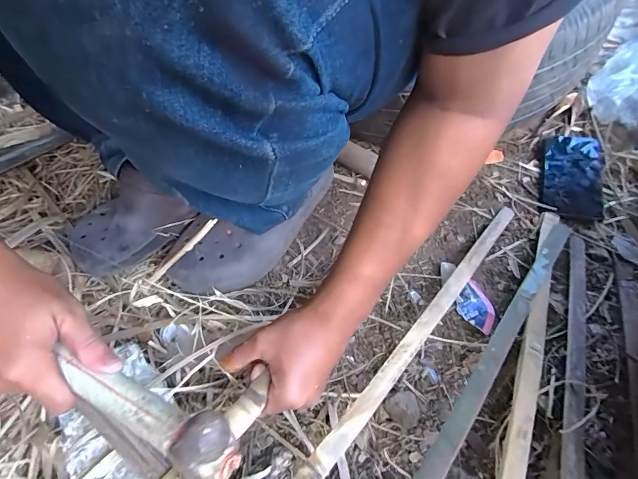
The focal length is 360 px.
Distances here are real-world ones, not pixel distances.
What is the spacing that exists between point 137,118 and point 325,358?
9.84 inches

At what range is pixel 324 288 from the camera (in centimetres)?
32.0

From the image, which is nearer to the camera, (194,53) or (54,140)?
(194,53)

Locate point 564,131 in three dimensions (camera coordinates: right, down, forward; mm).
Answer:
(417, -183, 615)

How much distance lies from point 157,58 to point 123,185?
0.386 meters

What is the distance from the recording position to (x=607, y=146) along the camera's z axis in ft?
1.947

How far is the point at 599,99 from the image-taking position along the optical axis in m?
0.649

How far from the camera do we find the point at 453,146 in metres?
0.250

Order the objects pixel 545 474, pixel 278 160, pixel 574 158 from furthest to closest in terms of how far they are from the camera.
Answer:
pixel 574 158 > pixel 545 474 > pixel 278 160

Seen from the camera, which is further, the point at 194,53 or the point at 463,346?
the point at 463,346

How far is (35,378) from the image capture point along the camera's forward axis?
0.230 m

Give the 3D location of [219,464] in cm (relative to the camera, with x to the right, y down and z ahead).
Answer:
(-6.1, 13.8, 22.3)

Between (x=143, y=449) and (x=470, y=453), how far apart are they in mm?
286

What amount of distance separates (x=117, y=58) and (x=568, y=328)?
0.466 metres

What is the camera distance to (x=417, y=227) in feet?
0.927

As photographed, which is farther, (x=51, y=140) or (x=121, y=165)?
(x=51, y=140)

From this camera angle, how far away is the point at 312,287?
45.5cm

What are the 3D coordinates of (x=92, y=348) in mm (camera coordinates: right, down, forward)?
(-156, 75, 250)

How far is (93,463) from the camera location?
0.290 m

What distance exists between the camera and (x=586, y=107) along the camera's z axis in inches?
25.42

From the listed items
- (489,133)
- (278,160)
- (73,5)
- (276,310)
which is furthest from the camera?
(276,310)

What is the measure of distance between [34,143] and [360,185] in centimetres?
53.6

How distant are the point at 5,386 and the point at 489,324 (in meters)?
0.430
